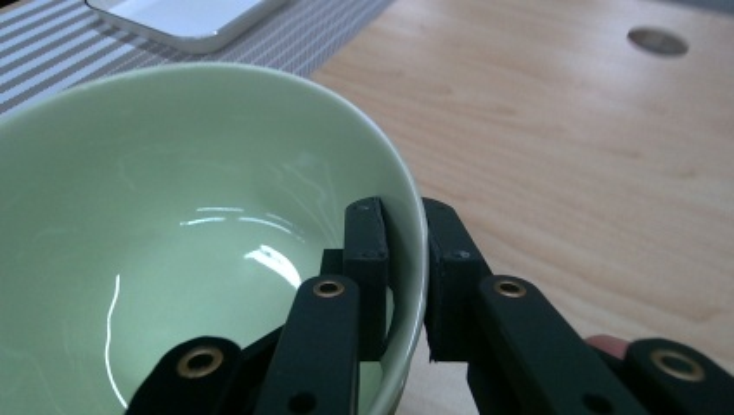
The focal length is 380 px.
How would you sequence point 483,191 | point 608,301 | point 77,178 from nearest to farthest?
point 77,178 → point 608,301 → point 483,191

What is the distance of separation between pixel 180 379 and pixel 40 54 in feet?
1.27

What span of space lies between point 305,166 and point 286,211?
2.6 centimetres

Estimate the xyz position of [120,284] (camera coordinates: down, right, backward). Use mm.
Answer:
(25, -80, -121)

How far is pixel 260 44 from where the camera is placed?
1.058 feet

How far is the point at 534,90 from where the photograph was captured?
0.29 metres

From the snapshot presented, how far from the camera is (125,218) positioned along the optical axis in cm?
12.0

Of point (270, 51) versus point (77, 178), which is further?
point (270, 51)

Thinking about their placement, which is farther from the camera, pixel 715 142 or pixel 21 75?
pixel 21 75

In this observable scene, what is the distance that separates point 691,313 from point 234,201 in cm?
22.1

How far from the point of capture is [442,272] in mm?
72

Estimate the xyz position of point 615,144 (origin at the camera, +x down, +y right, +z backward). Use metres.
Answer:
(-0.043, 0.170, -0.254)

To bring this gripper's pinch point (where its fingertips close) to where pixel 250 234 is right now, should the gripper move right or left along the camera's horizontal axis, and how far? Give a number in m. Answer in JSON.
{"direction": "left", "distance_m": 0.053}

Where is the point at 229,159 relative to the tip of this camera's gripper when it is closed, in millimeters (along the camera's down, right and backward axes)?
(-22, -54, -11)

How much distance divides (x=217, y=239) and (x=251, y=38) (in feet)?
0.82

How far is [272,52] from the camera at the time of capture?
0.32 metres

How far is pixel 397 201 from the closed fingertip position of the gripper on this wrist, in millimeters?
23

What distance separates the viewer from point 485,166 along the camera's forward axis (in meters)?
0.24

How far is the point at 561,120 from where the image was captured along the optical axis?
0.27 m

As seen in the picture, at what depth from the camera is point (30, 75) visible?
0.29 meters

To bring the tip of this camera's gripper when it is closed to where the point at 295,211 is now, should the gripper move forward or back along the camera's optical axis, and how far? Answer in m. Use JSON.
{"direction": "forward", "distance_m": 0.024}

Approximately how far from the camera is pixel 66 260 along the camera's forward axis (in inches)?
4.11

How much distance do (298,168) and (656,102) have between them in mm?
296

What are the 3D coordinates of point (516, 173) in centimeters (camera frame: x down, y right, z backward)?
(-2.1, 9.5, -23.8)

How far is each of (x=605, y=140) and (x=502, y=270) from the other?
13.4cm

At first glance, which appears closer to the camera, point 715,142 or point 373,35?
point 715,142

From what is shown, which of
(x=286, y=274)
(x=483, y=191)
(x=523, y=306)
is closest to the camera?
(x=523, y=306)
